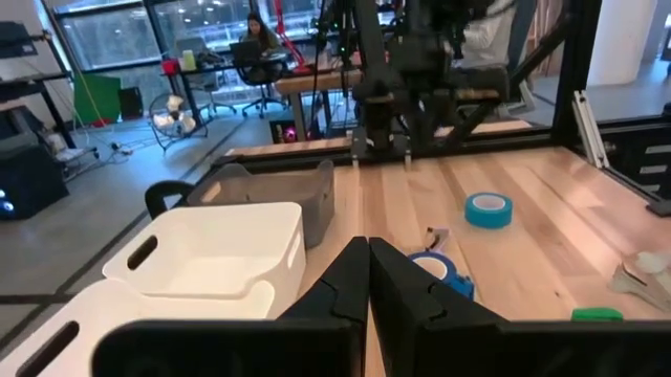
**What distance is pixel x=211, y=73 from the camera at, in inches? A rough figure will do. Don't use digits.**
One hundred sixty-five inches

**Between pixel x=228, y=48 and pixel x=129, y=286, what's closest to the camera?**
Pixel x=129, y=286

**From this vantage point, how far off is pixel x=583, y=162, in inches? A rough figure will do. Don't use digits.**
Twenty-four inches

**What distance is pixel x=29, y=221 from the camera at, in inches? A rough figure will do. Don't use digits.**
One hundred six inches

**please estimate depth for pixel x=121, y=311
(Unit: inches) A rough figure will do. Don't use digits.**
Thirteen inches

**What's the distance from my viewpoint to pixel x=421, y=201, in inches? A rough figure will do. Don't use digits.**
Twenty-two inches

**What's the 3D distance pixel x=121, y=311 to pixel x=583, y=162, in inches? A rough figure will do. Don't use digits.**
Twenty-eight inches

